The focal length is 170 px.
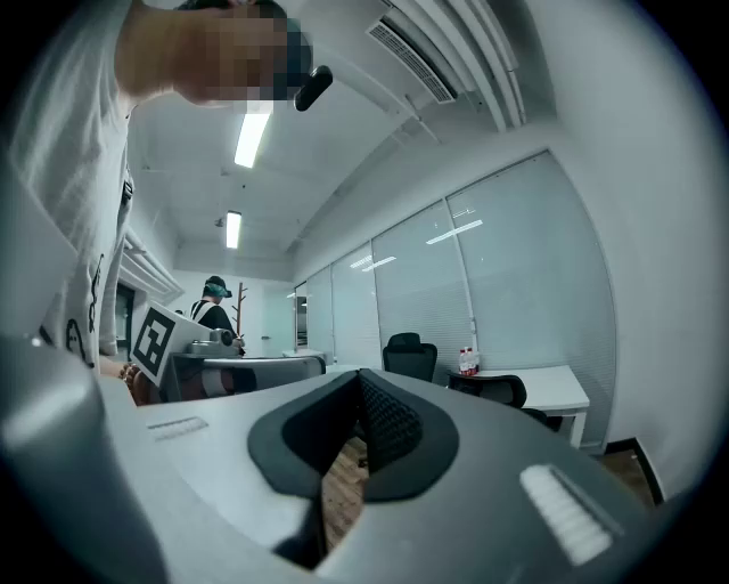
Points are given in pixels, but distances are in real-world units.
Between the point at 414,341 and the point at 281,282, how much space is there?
14.282ft

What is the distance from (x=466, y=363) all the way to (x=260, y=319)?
4.705 meters

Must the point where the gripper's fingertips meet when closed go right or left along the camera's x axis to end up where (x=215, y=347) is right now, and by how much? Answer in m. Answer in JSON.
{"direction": "left", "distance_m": 0.150}

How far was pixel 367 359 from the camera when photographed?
2.462 metres

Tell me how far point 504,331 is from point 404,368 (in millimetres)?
975

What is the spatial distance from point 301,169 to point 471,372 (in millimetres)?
3359

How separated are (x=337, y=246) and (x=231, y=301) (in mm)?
3181

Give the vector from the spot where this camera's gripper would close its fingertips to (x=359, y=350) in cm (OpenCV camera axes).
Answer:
(-8.0, 90.8, 249.6)

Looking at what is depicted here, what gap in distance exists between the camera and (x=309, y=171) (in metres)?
2.400

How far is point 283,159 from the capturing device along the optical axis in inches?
81.70

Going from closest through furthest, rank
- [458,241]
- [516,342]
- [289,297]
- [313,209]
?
1. [516,342]
2. [458,241]
3. [313,209]
4. [289,297]

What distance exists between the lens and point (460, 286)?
1.576m

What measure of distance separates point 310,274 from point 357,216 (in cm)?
191.8

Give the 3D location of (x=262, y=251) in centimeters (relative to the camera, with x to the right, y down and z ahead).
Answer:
(-295.6, -108.6, 450.4)

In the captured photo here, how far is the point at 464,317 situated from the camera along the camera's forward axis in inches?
60.09

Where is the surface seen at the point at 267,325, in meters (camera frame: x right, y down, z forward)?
(-2.653, 0.990, 4.266)

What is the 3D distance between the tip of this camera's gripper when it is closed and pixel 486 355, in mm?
1727

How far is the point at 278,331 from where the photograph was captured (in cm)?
442.1

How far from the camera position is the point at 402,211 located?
216.3 centimetres

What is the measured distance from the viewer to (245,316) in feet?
13.008

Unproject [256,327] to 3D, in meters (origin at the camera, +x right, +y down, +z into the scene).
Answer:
(-2.869, 1.030, 4.093)

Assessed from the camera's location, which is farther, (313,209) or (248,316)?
(248,316)

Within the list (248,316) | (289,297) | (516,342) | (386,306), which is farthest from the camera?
(289,297)

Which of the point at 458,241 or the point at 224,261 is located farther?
the point at 224,261

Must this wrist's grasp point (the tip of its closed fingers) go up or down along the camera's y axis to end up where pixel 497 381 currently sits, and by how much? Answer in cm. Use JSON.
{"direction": "down", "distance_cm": 31.1}

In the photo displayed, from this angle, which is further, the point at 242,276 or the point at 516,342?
the point at 242,276

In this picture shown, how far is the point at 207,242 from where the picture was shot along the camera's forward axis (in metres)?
3.561
